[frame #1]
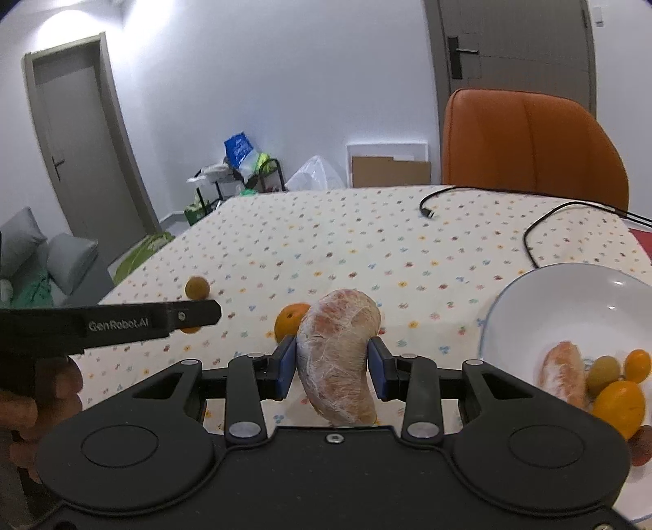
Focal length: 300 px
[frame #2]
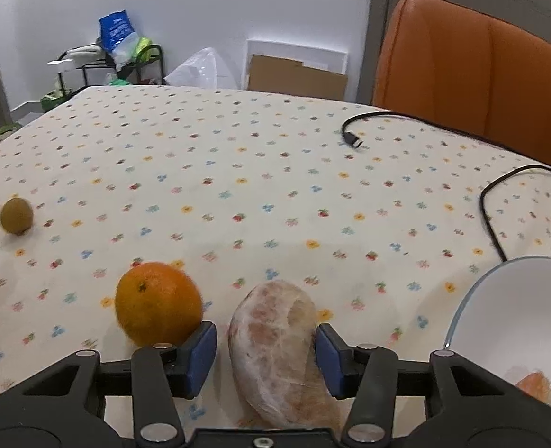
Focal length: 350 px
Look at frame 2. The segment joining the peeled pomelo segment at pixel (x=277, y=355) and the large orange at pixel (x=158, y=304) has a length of 0.06 m.
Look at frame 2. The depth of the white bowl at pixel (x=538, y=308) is 0.16 m.
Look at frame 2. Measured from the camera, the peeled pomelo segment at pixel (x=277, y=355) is 0.12 m away.
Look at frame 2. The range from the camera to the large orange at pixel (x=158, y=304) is 0.14 m.
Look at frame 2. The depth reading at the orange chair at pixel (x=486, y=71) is 0.46 m.
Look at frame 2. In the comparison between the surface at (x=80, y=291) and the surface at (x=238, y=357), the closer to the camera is the surface at (x=238, y=357).
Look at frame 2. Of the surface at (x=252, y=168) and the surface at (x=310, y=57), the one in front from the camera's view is the surface at (x=252, y=168).
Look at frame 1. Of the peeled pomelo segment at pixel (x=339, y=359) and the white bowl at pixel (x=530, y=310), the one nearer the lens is the peeled pomelo segment.
